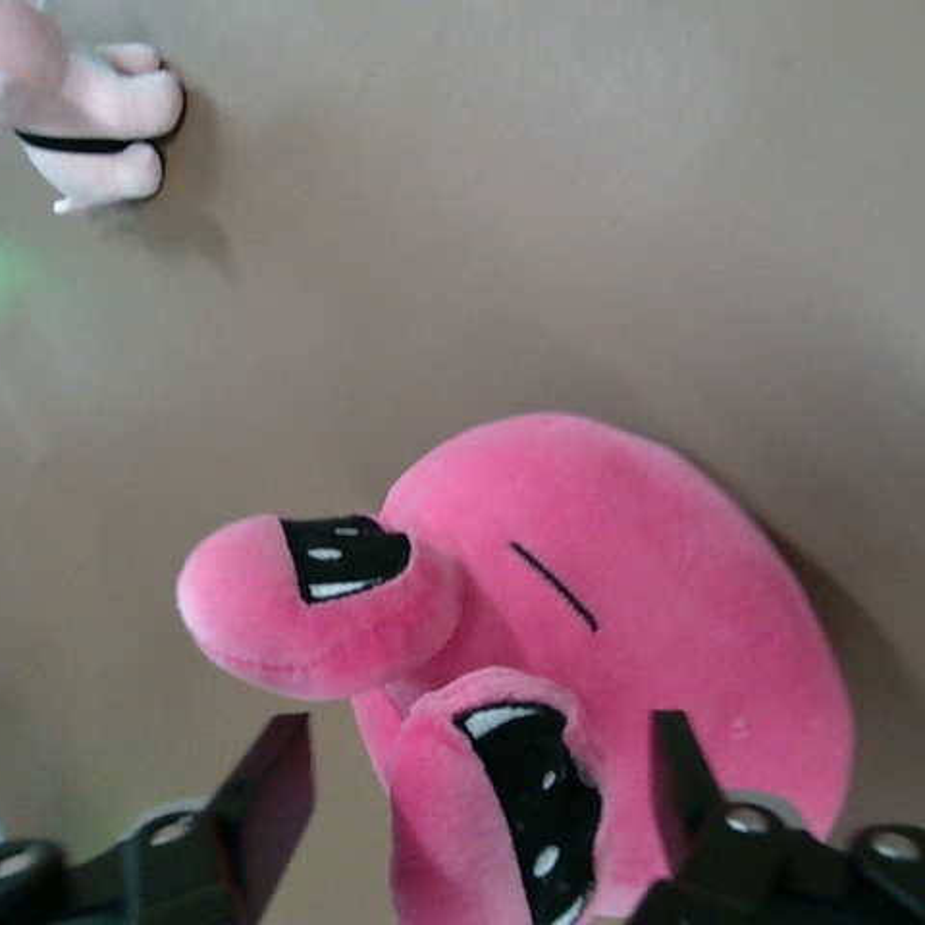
<question>What forward distance along the tool axis separates the fingertips from the ear at pixel (x=307, y=607) (mm)?</question>
<answer>5</answer>
<question>Where's the pink toy at pixel (x=552, y=582) relative to the claw, left or right?</question>
<answer>right</answer>
<question>What forward advance puts the fingertips level with the pink toy at pixel (x=552, y=582) (mm)?</question>
<answer>37</answer>
<question>sideways move needed to align with the ear at pixel (x=307, y=607) (mm)? Positive means right.</question>
<answer>-38</answer>
<question>how far is the pink toy at pixel (x=552, y=582) off the gripper line vertically in the hand cam
Answer in mm. Count up as positive.</question>
<answer>24</answer>
<question>you need to point at the ear at pixel (x=307, y=607) - up or down in your camera picture?</question>
<answer>up</answer>
